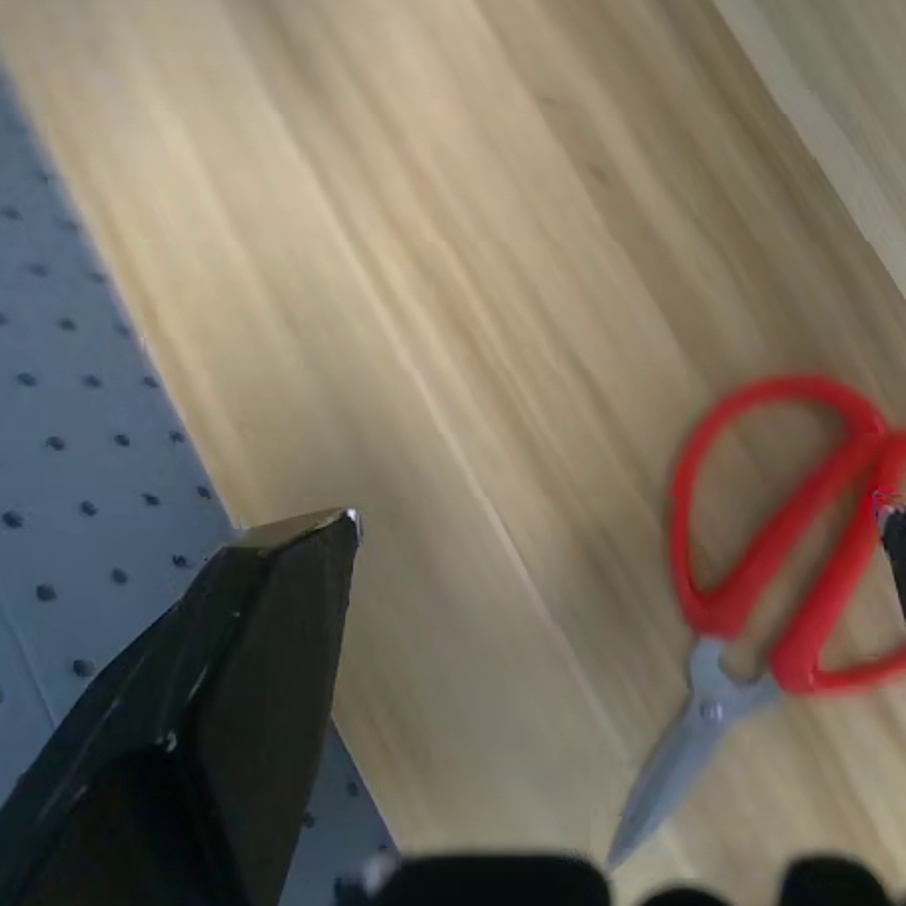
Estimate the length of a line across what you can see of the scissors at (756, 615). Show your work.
Actual size ≈ 14.6 cm
Endpoints: (620, 817), (886, 426)
Size in pixels = √((886 − 620)² + (817 − 426)²) = 473 px
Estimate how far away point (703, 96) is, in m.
0.223
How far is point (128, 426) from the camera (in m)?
0.278
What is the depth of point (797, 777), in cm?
23.1
